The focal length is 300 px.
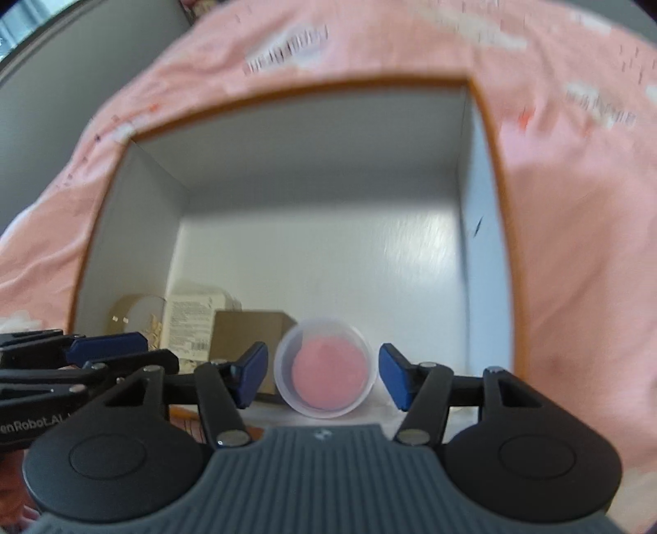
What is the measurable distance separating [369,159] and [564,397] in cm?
24.1

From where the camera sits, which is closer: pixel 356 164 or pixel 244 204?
pixel 356 164

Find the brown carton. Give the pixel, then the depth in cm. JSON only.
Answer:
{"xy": [246, 333], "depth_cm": 21.5}

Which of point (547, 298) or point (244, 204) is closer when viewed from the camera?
point (547, 298)

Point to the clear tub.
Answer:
[325, 372]

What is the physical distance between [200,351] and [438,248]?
214 millimetres

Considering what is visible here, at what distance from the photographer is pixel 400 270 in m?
0.245

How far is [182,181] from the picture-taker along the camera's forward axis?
0.307 m

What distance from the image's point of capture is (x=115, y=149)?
1.161 feet

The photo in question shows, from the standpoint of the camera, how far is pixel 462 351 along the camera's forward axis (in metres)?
0.213

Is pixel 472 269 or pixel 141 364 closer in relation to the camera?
pixel 141 364

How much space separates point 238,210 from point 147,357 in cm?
20.0

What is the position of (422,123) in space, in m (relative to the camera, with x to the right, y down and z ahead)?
(0.076, -0.117, 0.208)

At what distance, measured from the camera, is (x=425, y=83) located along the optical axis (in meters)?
0.170

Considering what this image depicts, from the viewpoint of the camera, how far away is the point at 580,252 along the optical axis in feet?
0.523

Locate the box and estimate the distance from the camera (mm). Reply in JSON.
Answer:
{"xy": [483, 230], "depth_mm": 179}

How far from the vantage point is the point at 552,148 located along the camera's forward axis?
197 millimetres

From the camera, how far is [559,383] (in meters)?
0.135

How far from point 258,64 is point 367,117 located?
1.221 feet

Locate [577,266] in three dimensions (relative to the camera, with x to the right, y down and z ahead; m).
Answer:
(0.173, -0.007, 0.157)
